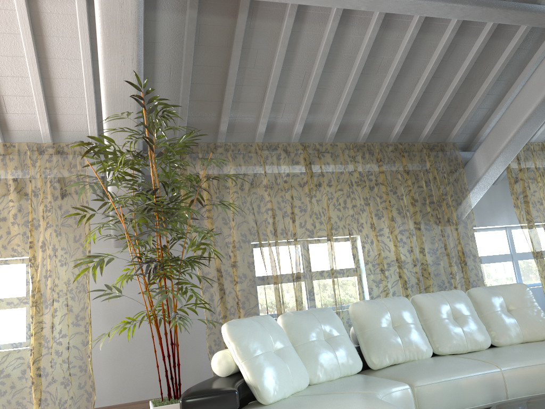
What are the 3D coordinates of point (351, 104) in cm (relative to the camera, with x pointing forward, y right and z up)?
(519, 87, 110)

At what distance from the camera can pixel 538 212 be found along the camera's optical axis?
11.3m

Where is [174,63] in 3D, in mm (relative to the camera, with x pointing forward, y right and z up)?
(4299, -890, 1282)

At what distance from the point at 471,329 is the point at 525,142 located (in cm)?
326

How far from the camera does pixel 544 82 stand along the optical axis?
4.92m

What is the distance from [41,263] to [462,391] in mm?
10389

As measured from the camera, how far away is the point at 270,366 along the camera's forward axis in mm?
2285

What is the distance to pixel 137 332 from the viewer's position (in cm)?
515

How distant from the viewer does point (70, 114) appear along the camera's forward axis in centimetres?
447

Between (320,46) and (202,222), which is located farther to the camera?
(202,222)

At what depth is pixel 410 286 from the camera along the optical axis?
10.2 meters

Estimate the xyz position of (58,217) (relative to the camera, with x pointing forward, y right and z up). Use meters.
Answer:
(10.90, -4.94, -0.29)

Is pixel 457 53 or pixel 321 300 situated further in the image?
pixel 321 300

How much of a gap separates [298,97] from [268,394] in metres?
3.42

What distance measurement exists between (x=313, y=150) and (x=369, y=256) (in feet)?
8.95

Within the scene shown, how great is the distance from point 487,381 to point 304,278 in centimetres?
774

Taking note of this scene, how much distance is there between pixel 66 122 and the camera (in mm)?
4528

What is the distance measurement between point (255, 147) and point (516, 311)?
8.21m

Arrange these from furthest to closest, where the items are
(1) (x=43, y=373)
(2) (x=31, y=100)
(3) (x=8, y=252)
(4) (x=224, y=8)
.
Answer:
(3) (x=8, y=252) → (1) (x=43, y=373) → (2) (x=31, y=100) → (4) (x=224, y=8)

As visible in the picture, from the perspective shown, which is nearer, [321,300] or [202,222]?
[321,300]

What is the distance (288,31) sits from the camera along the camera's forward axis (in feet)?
13.9

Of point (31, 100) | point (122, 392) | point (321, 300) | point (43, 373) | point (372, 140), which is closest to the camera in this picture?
point (31, 100)

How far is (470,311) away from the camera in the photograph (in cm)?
324
